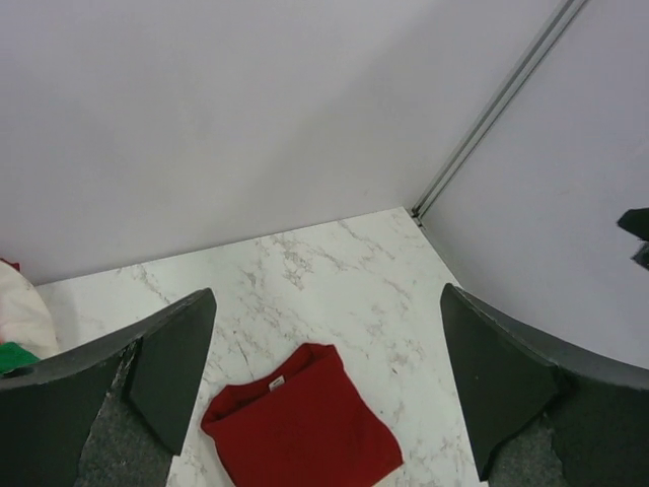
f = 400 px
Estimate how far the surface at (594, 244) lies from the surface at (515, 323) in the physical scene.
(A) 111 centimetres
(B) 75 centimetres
B

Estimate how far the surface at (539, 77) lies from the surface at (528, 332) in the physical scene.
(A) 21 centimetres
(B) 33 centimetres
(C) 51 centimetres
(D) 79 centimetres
D

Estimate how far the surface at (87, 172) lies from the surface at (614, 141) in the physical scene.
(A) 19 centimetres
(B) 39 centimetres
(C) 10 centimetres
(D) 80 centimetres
D

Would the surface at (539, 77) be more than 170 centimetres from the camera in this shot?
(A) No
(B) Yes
A

